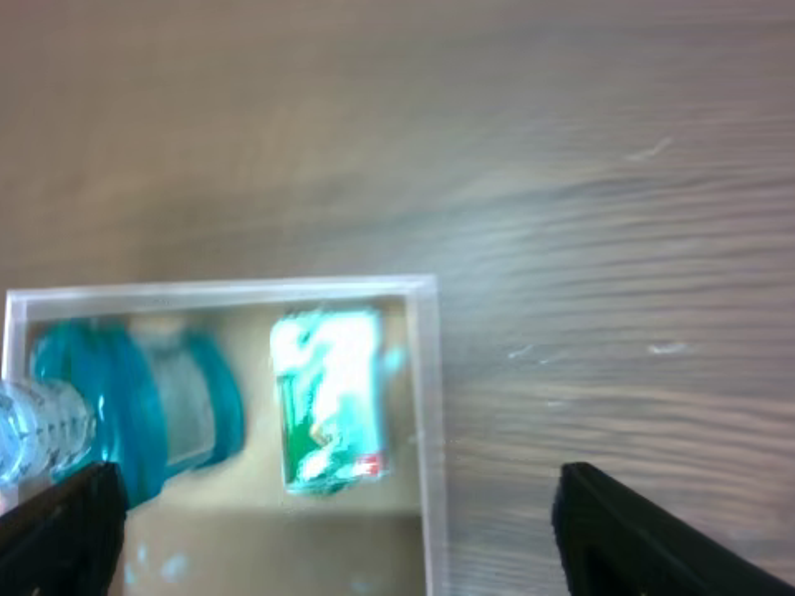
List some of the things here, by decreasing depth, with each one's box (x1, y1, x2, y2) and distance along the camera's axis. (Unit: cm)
- white box: [2, 276, 449, 596]; 31.1 cm
- green white packet: [270, 310, 388, 495]; 28.0 cm

